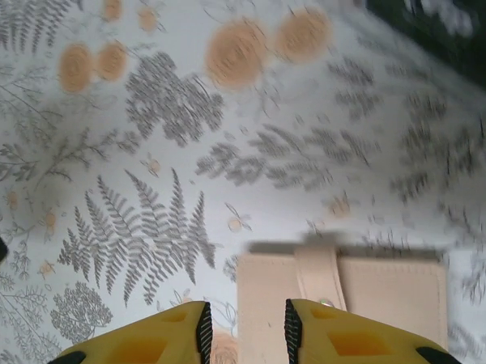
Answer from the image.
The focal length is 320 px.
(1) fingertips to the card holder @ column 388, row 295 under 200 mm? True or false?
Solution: True
